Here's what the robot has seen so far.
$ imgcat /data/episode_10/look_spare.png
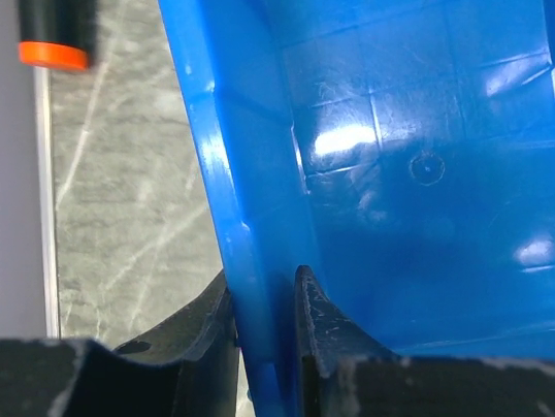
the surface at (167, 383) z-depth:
0.056 m.
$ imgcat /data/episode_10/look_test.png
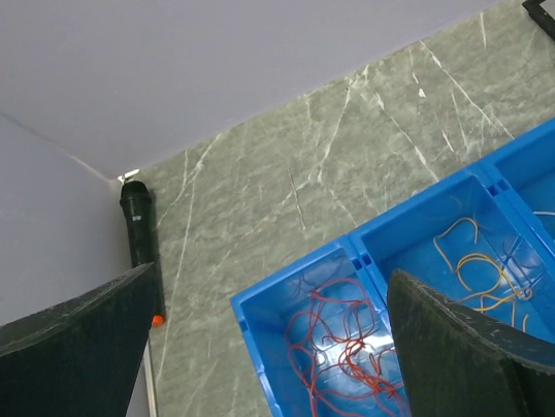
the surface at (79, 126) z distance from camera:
0.633 m.
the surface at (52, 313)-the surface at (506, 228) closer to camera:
The surface at (52, 313).
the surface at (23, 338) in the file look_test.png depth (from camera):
0.080 m.
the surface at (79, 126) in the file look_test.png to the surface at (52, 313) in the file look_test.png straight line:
0.613 m.
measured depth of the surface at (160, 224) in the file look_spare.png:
0.250 m.
